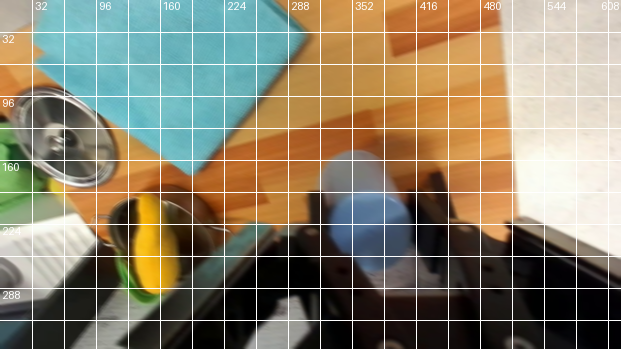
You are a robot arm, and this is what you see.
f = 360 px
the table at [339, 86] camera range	261 mm
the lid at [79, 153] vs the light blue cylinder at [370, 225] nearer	the light blue cylinder
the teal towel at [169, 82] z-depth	266 mm
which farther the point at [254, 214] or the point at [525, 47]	the point at [525, 47]
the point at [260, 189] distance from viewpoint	319 mm
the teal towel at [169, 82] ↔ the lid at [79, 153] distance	133 mm
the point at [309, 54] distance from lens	254 mm
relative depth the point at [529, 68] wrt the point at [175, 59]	508 mm
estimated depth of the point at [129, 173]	336 mm
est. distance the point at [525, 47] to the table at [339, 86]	679 mm
